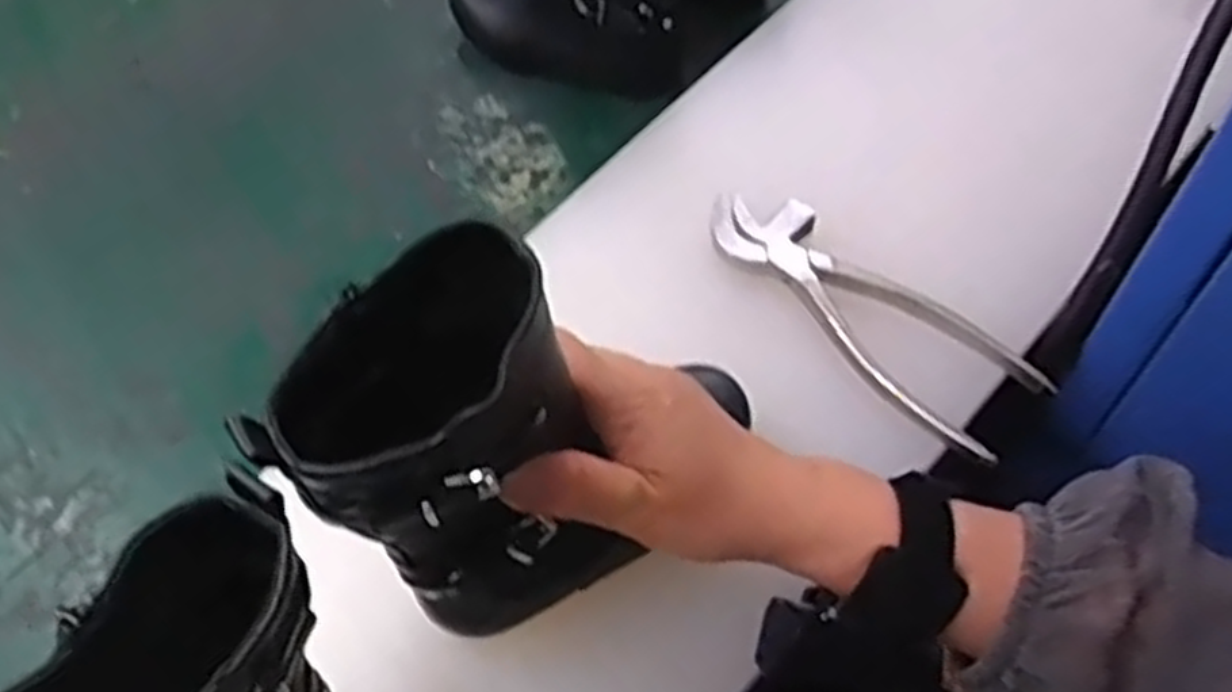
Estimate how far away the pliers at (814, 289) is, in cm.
52.8
